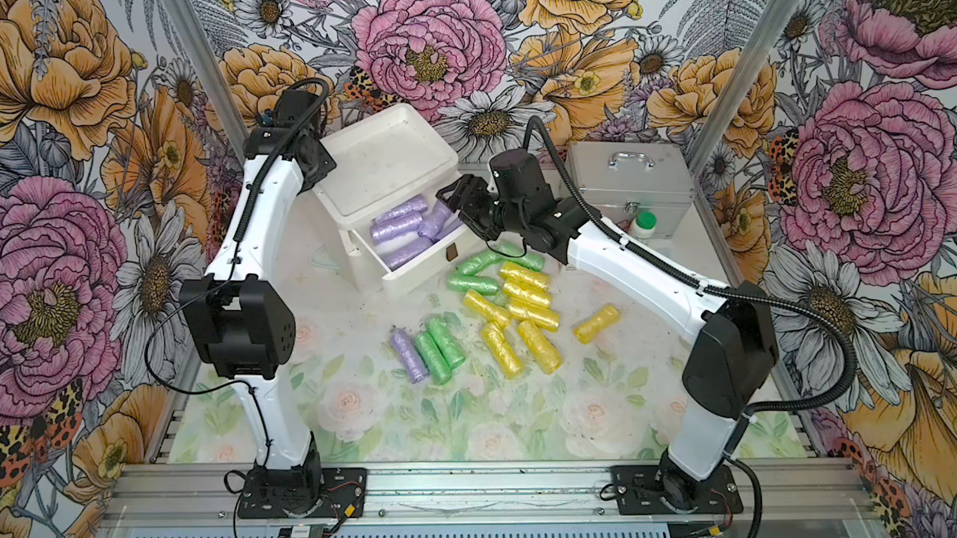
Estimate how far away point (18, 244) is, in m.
0.595
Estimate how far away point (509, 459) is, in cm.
79.0
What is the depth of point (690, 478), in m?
0.638
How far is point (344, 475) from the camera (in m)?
0.768
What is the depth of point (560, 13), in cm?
95.6
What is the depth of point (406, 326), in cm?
94.5
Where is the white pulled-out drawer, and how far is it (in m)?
(356, 237), 0.816 m
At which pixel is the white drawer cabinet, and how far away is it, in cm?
(370, 156), 93.3 cm
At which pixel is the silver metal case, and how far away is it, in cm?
(611, 175), 101.4 cm
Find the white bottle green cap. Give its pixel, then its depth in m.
(643, 226), 1.000 m
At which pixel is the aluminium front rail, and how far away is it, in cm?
(454, 500), 75.5 cm
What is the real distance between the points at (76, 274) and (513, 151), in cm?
67.3
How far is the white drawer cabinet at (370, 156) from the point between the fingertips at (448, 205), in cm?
21.7
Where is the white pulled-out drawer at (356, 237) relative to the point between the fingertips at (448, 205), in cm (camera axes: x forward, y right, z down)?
-1.1, -16.3, 5.8
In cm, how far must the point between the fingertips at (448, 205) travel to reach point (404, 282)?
15.8
